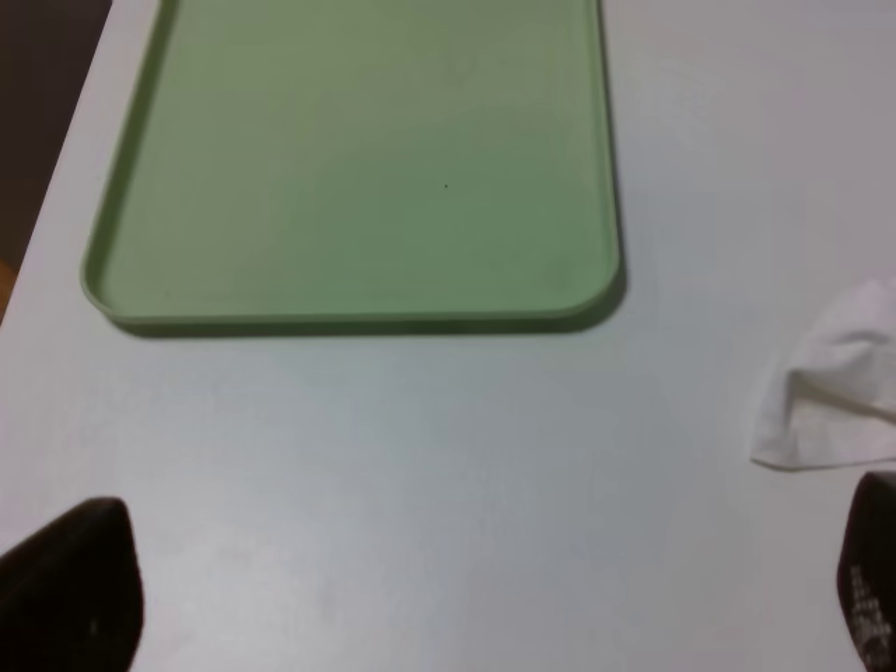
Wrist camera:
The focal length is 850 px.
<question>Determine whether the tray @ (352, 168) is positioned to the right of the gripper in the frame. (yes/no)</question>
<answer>No</answer>
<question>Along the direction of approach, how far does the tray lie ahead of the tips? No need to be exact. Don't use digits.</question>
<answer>Thirty-two centimetres</answer>
